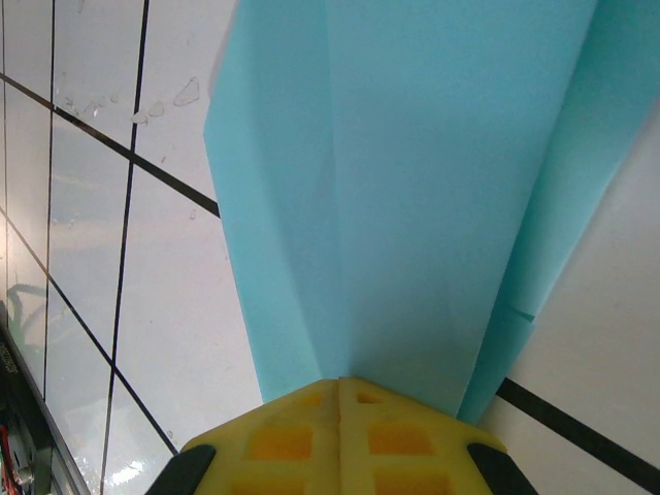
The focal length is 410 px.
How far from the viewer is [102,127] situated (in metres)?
0.175

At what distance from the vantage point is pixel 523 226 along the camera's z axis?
6.3 centimetres

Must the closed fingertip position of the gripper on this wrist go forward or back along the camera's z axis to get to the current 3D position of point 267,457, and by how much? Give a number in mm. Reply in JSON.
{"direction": "back", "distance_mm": 31}

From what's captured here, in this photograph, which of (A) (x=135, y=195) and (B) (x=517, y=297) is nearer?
(B) (x=517, y=297)

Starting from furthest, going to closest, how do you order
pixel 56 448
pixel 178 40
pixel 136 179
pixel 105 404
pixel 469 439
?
1. pixel 56 448
2. pixel 105 404
3. pixel 136 179
4. pixel 178 40
5. pixel 469 439

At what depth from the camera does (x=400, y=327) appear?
78 mm

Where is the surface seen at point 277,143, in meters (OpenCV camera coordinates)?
(-0.013, -0.026, 0.098)

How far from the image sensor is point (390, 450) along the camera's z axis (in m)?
0.066

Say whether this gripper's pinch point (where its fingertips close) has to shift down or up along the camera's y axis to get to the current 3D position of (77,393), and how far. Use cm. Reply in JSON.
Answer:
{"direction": "down", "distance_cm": 4.6}

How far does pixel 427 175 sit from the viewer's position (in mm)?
71

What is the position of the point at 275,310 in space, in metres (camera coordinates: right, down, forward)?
(-0.014, 0.015, 0.107)

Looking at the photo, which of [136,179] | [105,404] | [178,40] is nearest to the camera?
[178,40]

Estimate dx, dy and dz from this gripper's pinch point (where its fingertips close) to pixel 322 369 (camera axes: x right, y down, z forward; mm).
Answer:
(-4, -7, 3)

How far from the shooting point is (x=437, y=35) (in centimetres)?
6.6

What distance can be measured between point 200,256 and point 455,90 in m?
0.095

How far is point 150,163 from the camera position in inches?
5.87

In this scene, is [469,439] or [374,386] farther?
[374,386]

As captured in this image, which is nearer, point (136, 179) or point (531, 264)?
point (531, 264)

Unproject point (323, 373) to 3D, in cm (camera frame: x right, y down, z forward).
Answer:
(-0.2, 2.9, 9.6)

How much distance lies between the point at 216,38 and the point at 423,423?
4.47 inches

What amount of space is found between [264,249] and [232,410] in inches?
2.23

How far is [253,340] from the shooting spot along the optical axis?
117 mm

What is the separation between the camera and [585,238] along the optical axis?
0.202ft

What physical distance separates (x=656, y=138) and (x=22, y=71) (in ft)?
1.025

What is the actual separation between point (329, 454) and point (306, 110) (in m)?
0.069

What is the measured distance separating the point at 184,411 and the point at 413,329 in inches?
4.33

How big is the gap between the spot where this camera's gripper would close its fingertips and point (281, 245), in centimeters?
4.0
